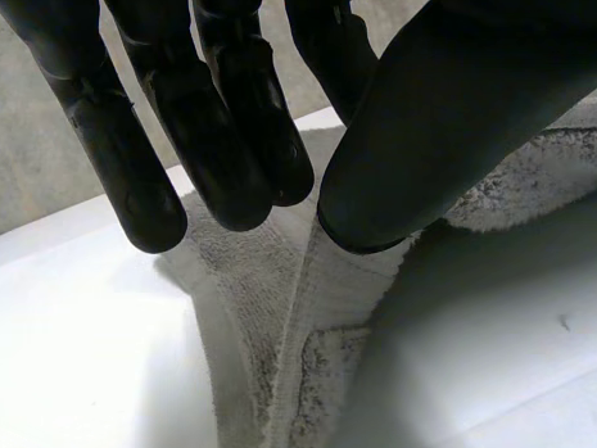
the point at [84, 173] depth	0.62 meters
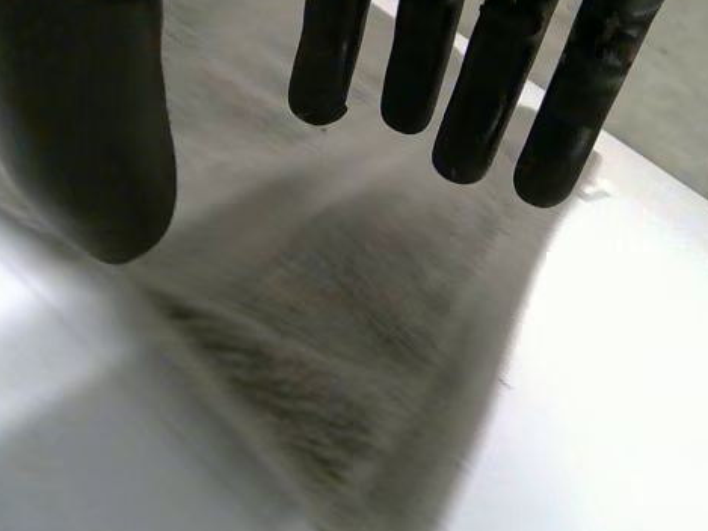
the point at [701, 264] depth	0.41 meters
